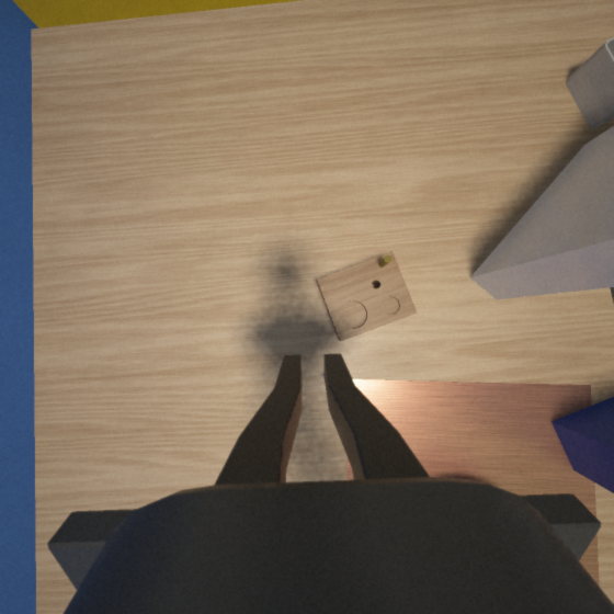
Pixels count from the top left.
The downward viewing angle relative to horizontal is 87 deg.
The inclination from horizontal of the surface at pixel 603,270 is 90 deg.
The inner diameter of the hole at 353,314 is 2.8 centimeters.
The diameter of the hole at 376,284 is 0.9 centimeters.
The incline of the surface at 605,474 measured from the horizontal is 90 deg.
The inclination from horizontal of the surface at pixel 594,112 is 90 deg.
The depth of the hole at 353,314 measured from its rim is 0.6 centimeters.
